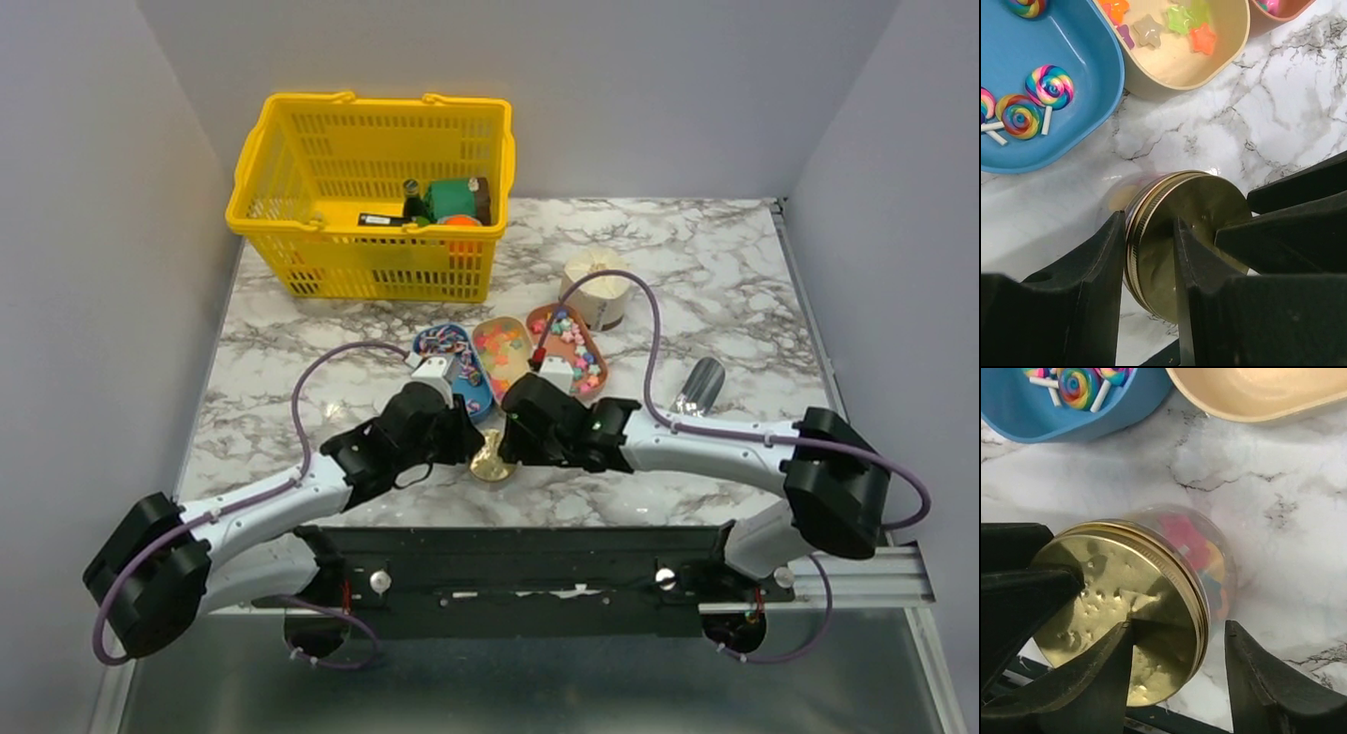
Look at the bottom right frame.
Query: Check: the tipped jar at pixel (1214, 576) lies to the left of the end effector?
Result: no
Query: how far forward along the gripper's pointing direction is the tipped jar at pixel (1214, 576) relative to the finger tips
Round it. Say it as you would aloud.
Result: three centimetres
